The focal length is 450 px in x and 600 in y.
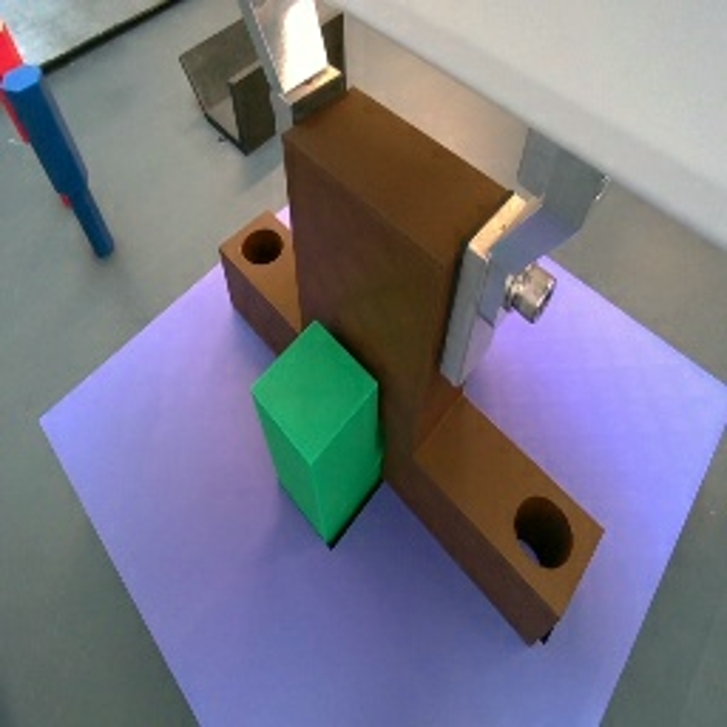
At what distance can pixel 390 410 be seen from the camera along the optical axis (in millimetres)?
164

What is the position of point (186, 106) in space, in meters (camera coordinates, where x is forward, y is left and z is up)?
(0.412, 0.158, 0.182)

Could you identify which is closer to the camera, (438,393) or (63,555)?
(438,393)

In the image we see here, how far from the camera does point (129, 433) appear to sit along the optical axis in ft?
0.659

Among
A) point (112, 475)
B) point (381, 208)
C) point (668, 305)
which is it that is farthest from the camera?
point (668, 305)

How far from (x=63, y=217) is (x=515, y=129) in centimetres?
37.7

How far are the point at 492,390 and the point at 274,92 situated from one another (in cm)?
13.3

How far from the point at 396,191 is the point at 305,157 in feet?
0.100

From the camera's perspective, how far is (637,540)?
174 mm

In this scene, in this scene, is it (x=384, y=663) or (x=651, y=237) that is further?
(x=651, y=237)

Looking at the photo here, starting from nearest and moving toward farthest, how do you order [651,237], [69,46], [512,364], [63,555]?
[512,364] → [63,555] → [651,237] → [69,46]

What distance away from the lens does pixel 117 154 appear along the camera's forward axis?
0.383 meters

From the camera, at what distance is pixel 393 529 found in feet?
0.586

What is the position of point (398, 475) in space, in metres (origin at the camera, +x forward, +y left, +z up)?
(0.179, -0.018, -0.033)

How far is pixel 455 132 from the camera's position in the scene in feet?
1.256

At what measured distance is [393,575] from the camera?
171 millimetres

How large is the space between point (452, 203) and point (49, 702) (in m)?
0.238

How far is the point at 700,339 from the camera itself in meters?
0.280

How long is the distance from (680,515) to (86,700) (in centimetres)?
26.5

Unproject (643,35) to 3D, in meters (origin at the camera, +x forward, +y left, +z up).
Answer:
(0.054, -0.035, 0.030)

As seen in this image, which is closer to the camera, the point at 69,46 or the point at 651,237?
the point at 651,237

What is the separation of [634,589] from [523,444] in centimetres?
5.6

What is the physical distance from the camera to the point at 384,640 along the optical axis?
0.528ft
